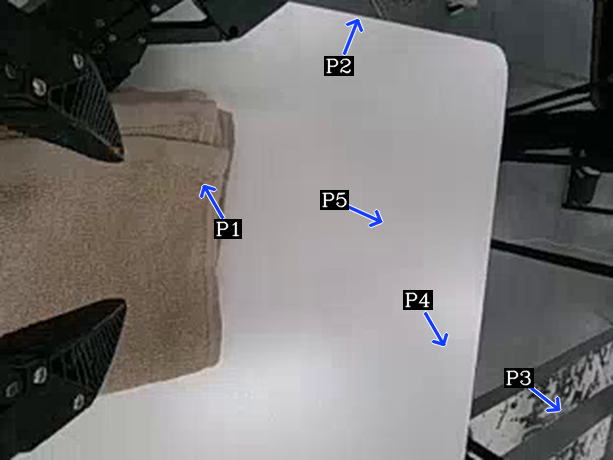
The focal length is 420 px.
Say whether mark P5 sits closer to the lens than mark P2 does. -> No.
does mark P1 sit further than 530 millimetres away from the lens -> No.
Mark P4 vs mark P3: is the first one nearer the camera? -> Yes.
